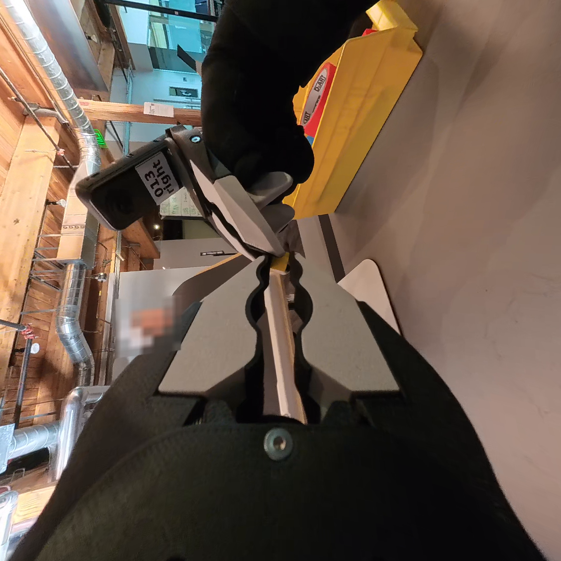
If I'm looking through this camera, how far away is the point at (46,256)?
Somewhere near 3.4 metres.

Give me the range from the camera to the point at (67,69).
The point at (67,69) sits about 3.3 metres away.

What's the z-distance of the point at (55,351) from the camera?
3.3 metres.

